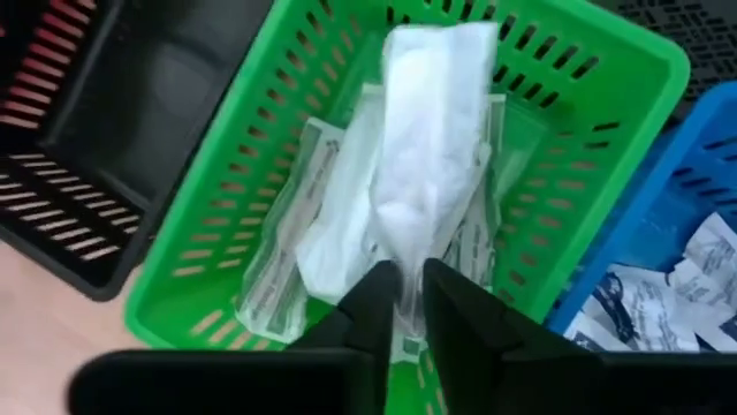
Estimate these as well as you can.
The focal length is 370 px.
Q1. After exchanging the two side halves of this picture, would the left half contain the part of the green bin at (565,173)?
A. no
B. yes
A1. B.

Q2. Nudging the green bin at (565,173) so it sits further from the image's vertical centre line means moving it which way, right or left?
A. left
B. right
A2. B.

